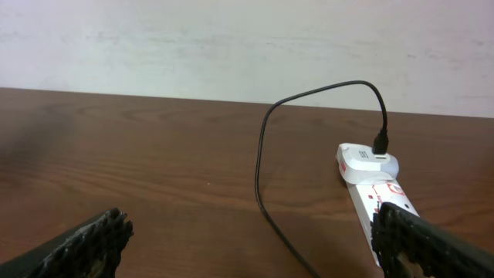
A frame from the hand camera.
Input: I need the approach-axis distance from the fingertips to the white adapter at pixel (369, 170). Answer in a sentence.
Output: Along the tool axis, the white adapter at pixel (369, 170) sits beyond the tool tip by 210 millimetres.
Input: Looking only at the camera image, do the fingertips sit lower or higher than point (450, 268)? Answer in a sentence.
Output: The fingertips are higher in the camera image.
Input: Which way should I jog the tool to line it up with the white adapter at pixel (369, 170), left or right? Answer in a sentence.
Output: Measured against the claw, the white adapter at pixel (369, 170) lies right.
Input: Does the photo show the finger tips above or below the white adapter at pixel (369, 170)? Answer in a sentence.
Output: The finger tips appear below the white adapter at pixel (369, 170) in the photo.
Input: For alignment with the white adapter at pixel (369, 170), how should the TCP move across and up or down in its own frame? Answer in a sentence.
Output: To center the white adapter at pixel (369, 170) on the tool axis, the gripper moves 162 millimetres to the right and 103 millimetres down.
